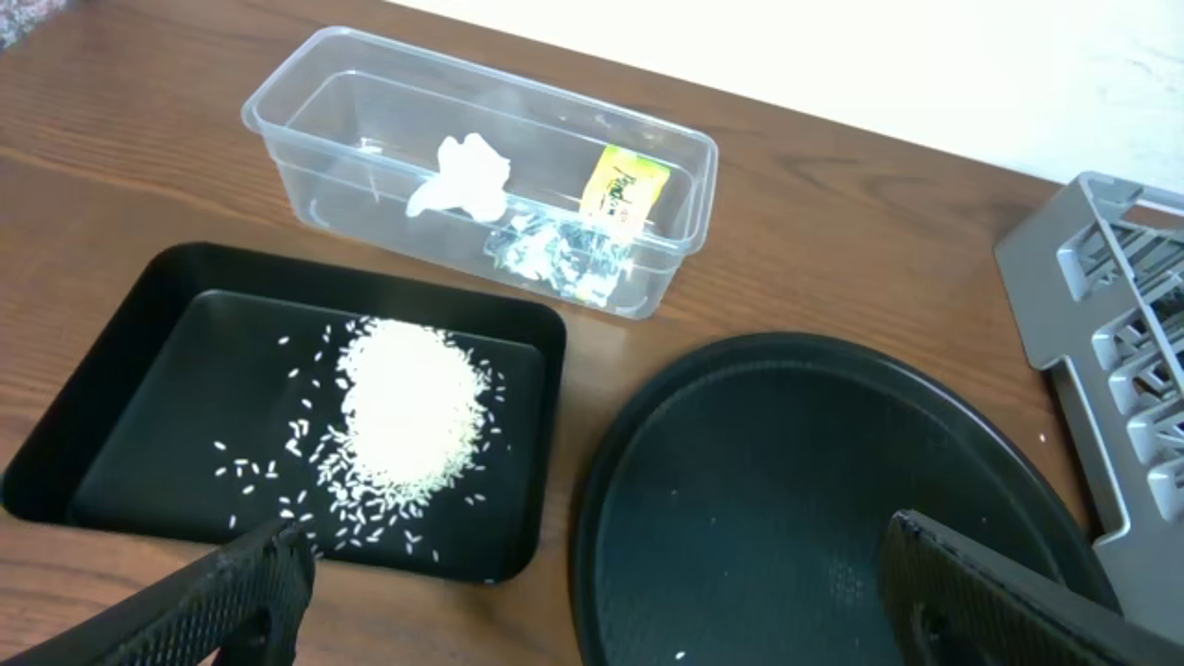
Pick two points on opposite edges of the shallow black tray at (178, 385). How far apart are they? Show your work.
Real size ~ 27.7 cm
Edge pixels: (72, 375), (550, 441)
Size in the image = sqrt((550 - 72)**2 + (441 - 375)**2) = 483 px
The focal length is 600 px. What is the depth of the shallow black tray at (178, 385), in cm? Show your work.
Depth = focal length * real size / size in the image = 600 * 27.7 / 483 = 34.4 cm
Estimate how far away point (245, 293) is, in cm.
41.8
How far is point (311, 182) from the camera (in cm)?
42.1
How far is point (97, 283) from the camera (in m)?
0.411
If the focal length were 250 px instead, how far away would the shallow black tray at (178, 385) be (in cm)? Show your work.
Depth = focal length * real size / size in the image = 250 * 27.7 / 483 = 14.3 cm
